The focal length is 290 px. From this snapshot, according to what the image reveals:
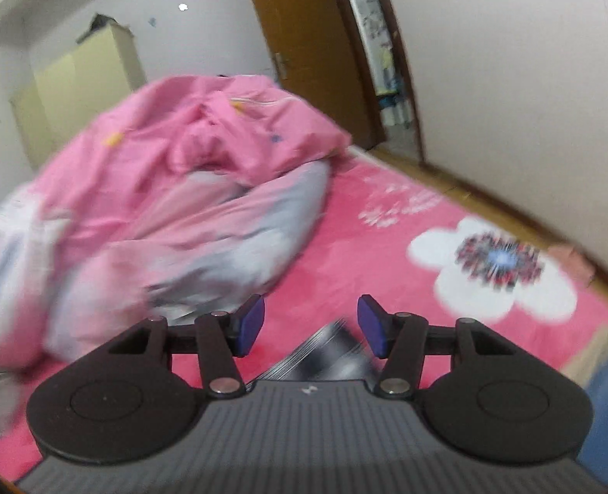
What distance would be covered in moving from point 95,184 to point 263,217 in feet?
1.163

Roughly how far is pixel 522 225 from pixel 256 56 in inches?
81.08

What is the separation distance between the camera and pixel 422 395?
53 millimetres

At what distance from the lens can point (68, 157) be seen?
45.2cm

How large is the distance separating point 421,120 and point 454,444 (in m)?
1.689

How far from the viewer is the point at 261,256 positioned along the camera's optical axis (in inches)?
16.81

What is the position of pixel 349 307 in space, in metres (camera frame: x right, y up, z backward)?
(0.056, -0.076, -0.352)

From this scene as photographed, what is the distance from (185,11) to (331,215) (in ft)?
7.242

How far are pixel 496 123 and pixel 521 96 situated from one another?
0.195m

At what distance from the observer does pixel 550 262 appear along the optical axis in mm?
277

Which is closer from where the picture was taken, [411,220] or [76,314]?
[76,314]

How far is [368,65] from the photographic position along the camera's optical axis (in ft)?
6.381

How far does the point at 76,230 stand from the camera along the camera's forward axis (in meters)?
0.424

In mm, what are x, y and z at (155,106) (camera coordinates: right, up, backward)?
(-381, 354, -602)

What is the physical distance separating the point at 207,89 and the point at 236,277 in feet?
2.075

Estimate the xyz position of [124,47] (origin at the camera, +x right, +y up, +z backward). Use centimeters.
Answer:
(-127.4, 138.0, -136.6)

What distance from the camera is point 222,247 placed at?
0.453 m

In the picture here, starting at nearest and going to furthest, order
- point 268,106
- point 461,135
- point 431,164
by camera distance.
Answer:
1. point 268,106
2. point 461,135
3. point 431,164

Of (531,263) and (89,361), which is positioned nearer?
(89,361)

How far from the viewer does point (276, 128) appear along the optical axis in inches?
25.84

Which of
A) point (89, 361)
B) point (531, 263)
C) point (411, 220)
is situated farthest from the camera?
point (411, 220)

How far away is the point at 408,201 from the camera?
514 mm

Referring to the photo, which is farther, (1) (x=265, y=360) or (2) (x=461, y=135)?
(2) (x=461, y=135)
